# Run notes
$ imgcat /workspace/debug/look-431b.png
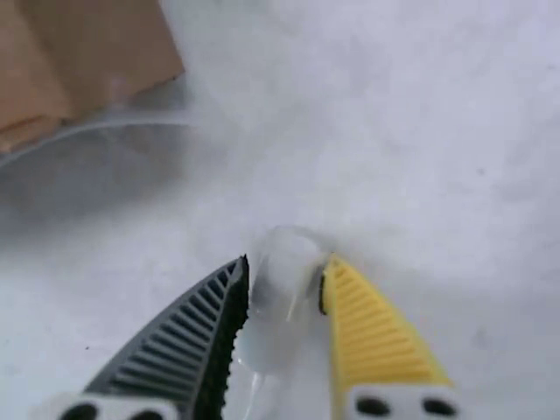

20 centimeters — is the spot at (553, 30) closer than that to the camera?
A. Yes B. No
A

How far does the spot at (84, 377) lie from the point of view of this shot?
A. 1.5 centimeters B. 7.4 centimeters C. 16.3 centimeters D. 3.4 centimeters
C

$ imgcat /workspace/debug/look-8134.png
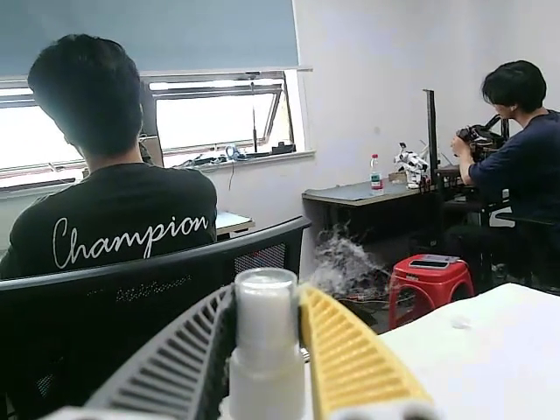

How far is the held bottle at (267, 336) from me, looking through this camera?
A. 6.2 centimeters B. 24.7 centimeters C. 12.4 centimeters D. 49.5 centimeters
C

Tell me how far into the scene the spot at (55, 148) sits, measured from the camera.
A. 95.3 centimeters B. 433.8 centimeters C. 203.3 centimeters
C

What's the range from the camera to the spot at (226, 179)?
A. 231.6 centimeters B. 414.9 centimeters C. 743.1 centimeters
A

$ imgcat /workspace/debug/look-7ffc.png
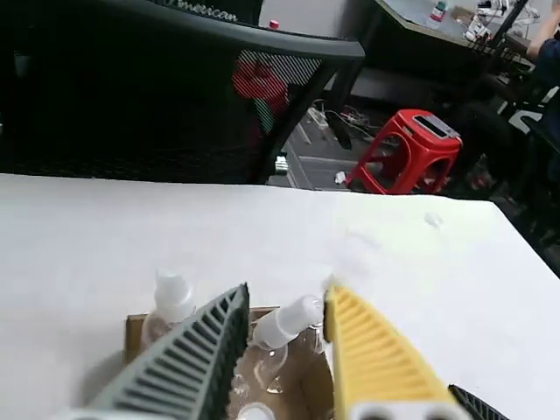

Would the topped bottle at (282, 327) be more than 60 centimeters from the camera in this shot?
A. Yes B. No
B

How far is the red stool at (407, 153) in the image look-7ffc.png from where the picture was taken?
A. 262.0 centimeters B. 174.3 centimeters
B

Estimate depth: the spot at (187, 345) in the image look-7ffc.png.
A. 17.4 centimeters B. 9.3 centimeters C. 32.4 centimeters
B

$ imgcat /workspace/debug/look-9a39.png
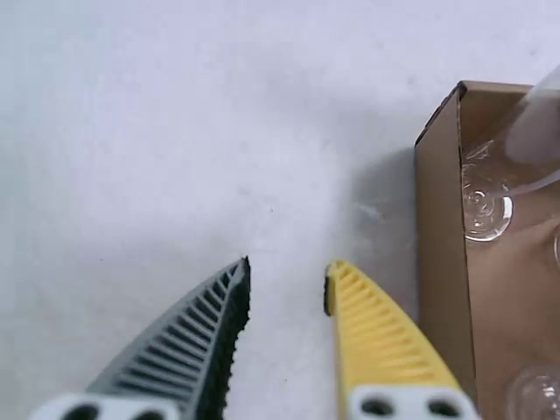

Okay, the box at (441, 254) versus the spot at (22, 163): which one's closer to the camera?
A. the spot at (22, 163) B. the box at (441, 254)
B

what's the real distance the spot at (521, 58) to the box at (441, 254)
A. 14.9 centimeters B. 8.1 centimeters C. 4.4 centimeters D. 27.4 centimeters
A

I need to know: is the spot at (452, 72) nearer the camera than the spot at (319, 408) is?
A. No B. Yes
A

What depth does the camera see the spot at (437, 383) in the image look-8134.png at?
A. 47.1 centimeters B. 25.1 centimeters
A

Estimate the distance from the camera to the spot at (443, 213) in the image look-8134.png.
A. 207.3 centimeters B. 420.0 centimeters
A

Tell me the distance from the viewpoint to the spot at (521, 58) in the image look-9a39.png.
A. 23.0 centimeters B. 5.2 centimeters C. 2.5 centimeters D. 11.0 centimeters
A

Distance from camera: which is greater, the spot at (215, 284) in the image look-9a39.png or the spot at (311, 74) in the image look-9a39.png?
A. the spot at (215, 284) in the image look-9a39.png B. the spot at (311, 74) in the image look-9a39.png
B

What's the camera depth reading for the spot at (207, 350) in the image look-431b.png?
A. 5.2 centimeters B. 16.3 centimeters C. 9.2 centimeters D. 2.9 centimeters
C

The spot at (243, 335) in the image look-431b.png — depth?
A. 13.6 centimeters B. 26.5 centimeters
A

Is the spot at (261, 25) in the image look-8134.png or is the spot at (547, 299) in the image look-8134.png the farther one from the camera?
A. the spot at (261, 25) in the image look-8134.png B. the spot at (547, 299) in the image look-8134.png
A

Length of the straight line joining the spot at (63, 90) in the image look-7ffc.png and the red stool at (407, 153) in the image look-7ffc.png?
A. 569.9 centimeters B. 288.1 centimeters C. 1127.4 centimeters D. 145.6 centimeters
D

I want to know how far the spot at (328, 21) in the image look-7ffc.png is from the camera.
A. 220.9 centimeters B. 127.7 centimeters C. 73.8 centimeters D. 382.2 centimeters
A

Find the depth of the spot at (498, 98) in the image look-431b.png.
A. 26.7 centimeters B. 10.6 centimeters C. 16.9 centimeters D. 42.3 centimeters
B

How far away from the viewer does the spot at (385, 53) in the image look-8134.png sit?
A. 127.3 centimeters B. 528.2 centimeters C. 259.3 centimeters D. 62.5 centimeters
C

